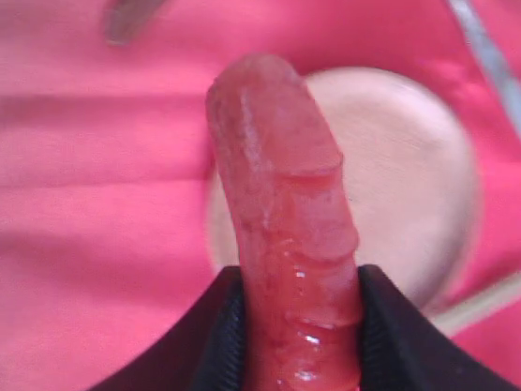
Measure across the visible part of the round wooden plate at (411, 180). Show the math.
Physical size ≈ 12.7 cm
Edge pixels: (376, 69), (438, 292)
Size in the image = sqrt((438 - 376)^2 + (292 - 69)^2) = 231 px
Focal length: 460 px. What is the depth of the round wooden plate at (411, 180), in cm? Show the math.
Depth = focal length * physical size / size in the image = 460 * 12.7 / 231 = 25.3 cm
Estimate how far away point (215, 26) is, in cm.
22.2
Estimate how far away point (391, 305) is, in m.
0.091
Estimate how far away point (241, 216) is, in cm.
10.3
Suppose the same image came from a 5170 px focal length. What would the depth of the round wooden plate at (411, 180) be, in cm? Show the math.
Depth = focal length * physical size / size in the image = 5170 * 12.7 / 231 = 284.2 cm
